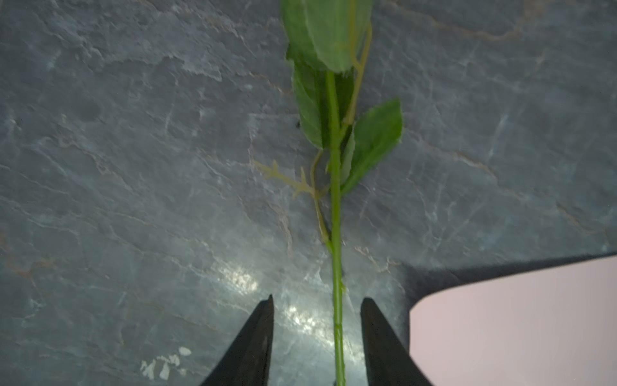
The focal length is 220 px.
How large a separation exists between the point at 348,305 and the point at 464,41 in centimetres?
14.1

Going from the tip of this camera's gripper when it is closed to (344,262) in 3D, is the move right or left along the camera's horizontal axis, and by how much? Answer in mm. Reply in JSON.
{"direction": "right", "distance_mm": 19}

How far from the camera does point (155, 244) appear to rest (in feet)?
0.41

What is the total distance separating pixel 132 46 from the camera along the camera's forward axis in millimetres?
108

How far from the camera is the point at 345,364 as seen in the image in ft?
0.44

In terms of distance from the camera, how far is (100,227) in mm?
125

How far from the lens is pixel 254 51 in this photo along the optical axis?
107mm

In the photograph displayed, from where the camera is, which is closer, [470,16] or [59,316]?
[470,16]

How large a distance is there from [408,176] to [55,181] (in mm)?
194

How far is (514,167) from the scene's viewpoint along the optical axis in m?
0.11

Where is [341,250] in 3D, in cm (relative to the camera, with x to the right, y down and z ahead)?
(1.7, 3.2, 12.2)

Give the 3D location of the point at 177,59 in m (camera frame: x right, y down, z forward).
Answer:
(-0.067, -0.061, 0.108)

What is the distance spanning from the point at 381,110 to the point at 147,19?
0.12m

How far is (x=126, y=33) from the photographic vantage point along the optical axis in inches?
4.22

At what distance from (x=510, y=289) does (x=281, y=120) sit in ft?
0.50

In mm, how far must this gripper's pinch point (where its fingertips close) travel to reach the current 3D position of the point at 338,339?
52

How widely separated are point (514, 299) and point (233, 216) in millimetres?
164

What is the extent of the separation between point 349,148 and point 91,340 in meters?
0.19

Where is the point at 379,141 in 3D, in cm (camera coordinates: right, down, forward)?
(3.4, -2.3, 10.9)

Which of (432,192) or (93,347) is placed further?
(93,347)

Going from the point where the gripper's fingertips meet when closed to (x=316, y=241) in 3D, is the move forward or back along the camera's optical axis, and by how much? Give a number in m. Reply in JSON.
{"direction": "forward", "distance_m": 0.028}

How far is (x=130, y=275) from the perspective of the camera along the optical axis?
12.9cm

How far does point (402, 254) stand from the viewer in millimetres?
122

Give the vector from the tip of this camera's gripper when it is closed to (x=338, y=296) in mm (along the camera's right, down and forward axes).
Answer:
(16, 6, 31)
